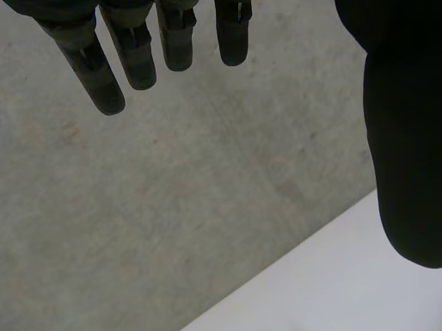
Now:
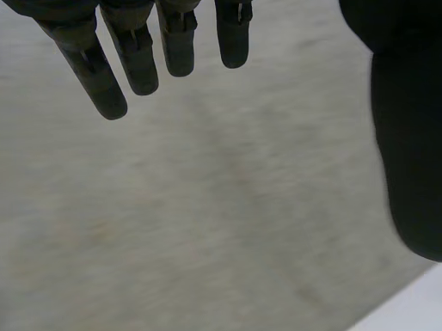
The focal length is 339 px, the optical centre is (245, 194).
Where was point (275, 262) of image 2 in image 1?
[255, 159]
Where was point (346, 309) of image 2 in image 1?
[326, 205]
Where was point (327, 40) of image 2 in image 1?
out of view
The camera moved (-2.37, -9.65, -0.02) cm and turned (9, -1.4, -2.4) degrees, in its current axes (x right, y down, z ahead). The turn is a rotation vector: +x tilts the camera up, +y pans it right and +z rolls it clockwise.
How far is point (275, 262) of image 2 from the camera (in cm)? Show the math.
Match in image 1: (255, 159)
Lens distortion: small
Corrected for the turn = (255, 159) rotated by (-9, 1.4, 2.4) degrees = (264, 213)
Shift in y = 213 - 262 = -49 px
Pixels from centre = 213 - 194 = 19 px
Depth = (focal length · move down - pixels from centre · move ahead) / shift = (339 · (-9.65) - 19 · (-0.02)) / (-49) = (-3271.35 - (-0.38)) / (-49) = -3270.97 / (-49) = 66.8 cm
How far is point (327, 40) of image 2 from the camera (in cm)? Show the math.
Match in image 1: out of view, so can't triangulate
Depth by eye ≈ 76.3 cm
